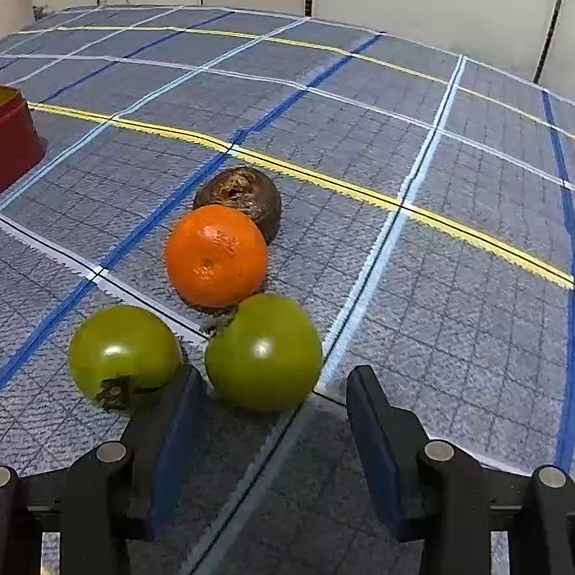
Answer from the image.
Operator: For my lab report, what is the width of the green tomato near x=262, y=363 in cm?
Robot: 3.1 cm
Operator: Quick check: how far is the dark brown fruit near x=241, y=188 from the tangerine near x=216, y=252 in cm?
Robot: 4.1 cm
